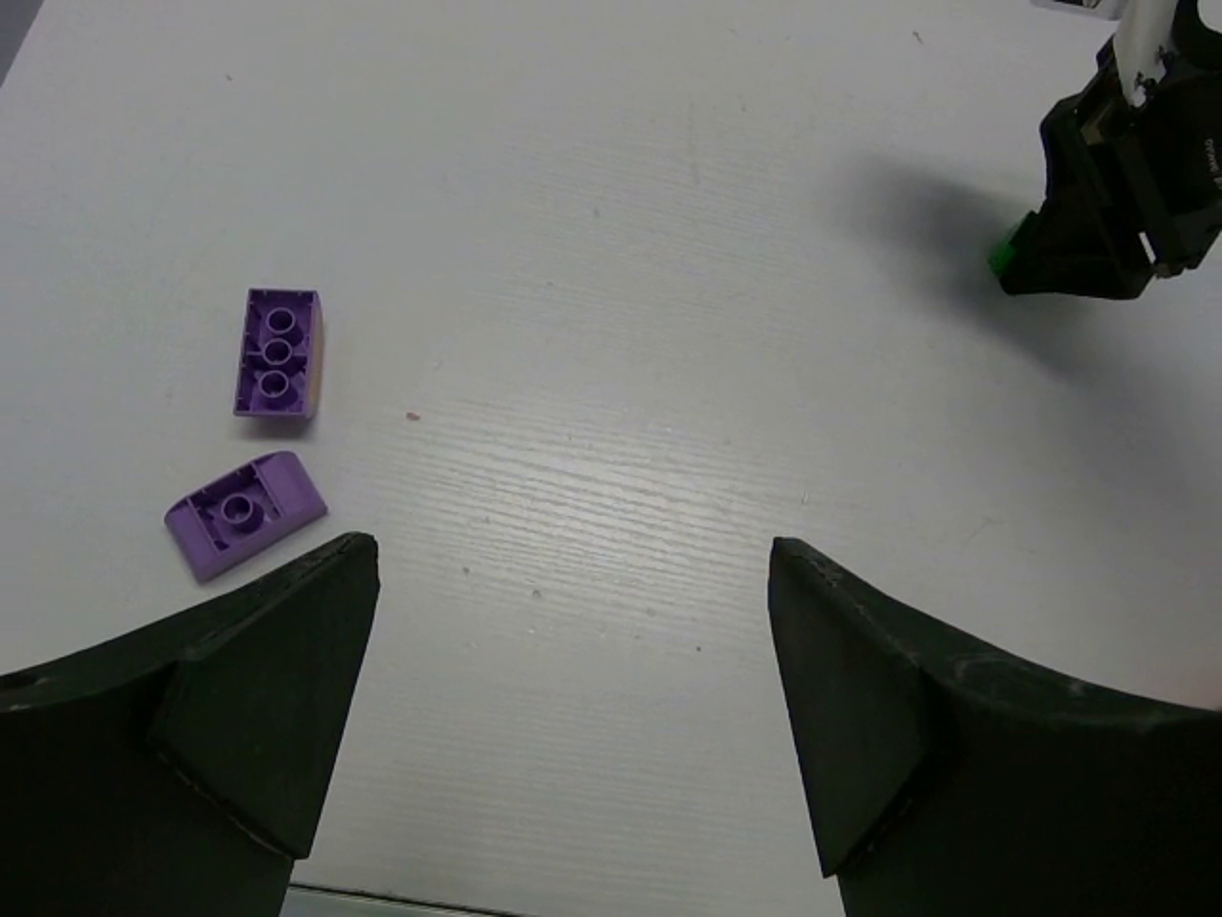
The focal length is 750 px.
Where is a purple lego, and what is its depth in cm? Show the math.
Pixel: (235, 516)
Endpoints: (223, 475), (265, 548)
Apparent span = √((265 − 223)² + (548 − 475)²) = 84 px
Actual span ≈ 3.7 cm
Depth = focal length × actual span / apparent span = 750 × 3.7 / 84 = 33.0 cm
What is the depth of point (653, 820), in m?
0.328
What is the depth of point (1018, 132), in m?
0.467
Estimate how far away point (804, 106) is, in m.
0.451
